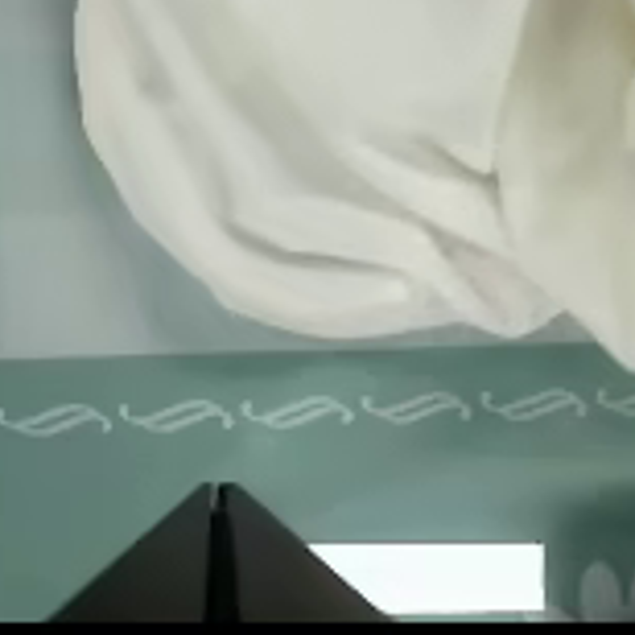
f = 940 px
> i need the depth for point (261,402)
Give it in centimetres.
27.9 cm
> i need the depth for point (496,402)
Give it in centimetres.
29.4 cm
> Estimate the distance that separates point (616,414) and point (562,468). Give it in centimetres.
2.3 cm
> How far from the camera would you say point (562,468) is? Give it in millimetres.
307 mm
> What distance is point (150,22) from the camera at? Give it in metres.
0.227 m
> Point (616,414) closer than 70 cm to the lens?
yep
